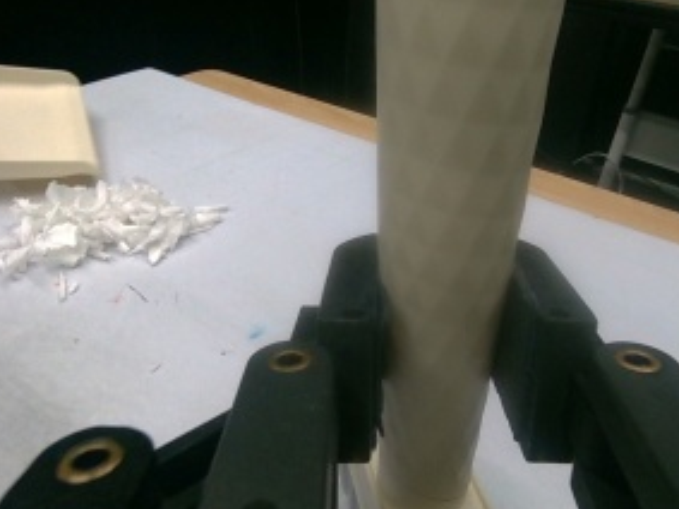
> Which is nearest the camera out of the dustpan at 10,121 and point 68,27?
dustpan at 10,121
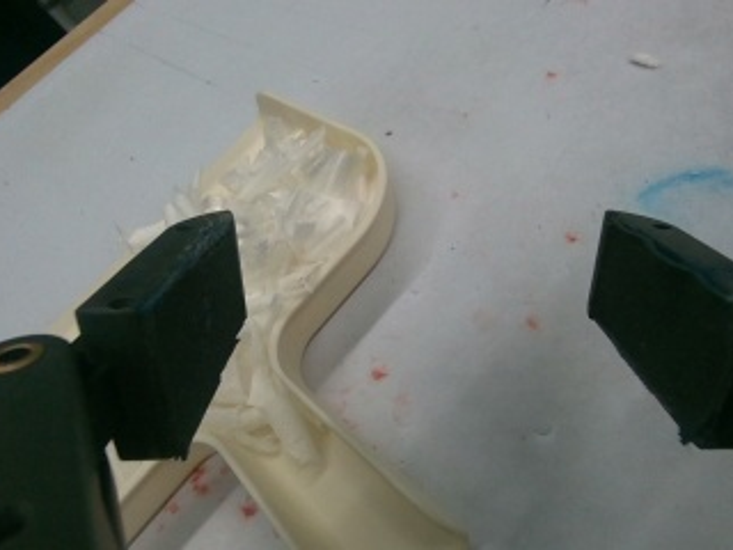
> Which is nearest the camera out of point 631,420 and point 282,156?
point 631,420
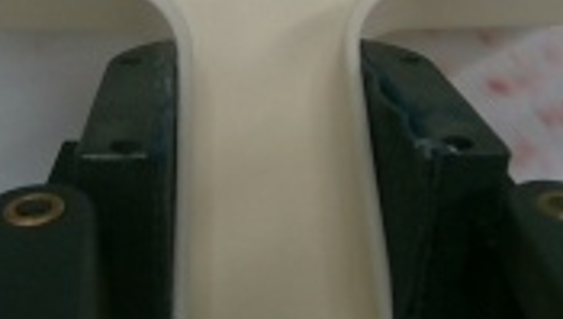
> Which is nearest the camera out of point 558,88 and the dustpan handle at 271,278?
dustpan handle at 271,278
